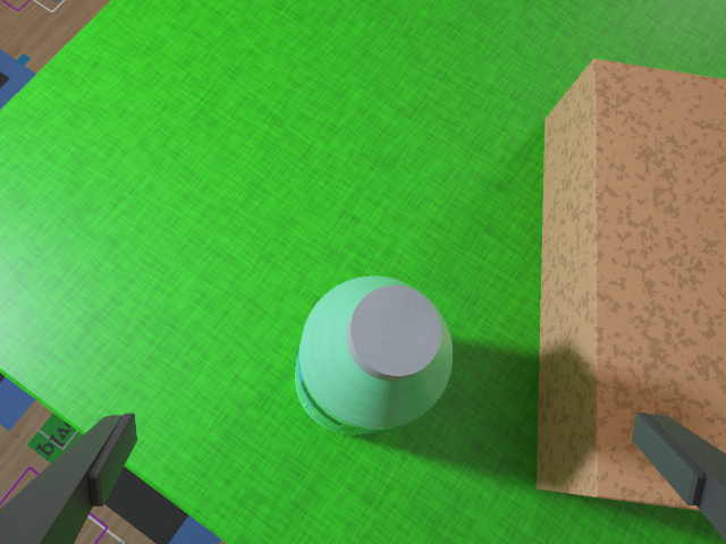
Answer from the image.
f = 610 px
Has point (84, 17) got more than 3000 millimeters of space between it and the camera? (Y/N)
N
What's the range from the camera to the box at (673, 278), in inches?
11.6 inches
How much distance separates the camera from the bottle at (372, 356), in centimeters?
19.5 centimeters
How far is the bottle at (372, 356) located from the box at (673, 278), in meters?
0.174 meters
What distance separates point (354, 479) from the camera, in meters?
0.308 meters
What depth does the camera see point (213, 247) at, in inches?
13.1 inches
